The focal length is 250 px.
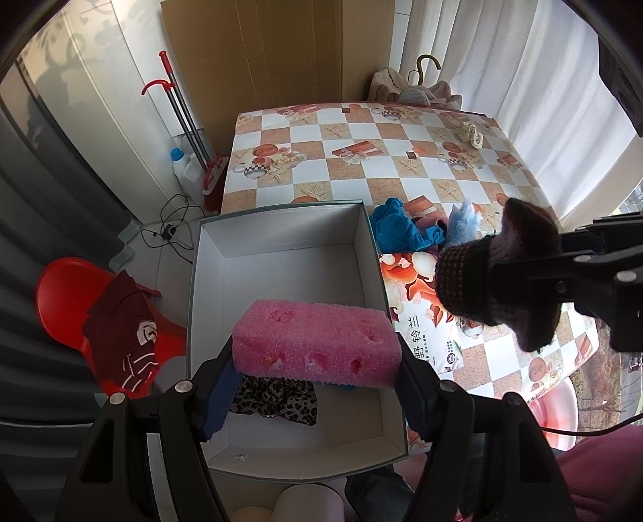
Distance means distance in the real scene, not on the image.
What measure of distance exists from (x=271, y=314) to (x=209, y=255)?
22.2cm

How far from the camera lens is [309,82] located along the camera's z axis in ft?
1.946

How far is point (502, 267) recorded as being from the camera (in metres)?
0.082

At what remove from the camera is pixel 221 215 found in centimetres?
28.0

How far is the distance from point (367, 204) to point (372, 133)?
21.5cm

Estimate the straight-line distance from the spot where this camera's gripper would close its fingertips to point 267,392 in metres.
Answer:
0.156

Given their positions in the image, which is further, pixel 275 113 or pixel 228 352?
pixel 275 113

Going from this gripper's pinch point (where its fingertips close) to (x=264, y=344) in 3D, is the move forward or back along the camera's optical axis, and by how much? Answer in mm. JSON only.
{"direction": "back", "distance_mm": 38}

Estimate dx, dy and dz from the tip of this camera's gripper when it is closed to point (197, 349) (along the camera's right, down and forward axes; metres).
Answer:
(-0.124, 0.044, 0.100)

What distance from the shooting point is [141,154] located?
2.323 feet

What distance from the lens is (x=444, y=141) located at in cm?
47.1

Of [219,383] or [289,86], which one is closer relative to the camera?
[219,383]

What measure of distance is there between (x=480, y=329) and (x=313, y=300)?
0.256 metres

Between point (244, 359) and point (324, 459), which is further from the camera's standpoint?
point (324, 459)

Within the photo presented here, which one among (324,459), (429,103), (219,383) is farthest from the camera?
(429,103)

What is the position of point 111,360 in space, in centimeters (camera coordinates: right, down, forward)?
(-61.5, 26.1, 51.8)

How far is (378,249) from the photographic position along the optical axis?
1.117 ft

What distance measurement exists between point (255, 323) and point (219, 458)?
219 mm

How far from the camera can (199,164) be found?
0.906m

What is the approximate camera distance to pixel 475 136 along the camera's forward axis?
0.429 metres

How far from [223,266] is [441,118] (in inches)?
25.35

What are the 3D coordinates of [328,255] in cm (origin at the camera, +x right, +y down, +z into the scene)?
(1.9, -2.7, 35.8)

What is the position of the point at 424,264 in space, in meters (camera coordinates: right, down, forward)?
(0.133, -0.012, 0.280)

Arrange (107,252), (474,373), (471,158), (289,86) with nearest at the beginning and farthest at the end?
(474,373)
(471,158)
(289,86)
(107,252)

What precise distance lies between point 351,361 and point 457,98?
0.965 metres

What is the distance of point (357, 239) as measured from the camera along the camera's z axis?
0.332 m

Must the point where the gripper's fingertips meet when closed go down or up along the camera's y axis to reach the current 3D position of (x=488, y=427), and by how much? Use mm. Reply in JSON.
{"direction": "down", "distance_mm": 18}
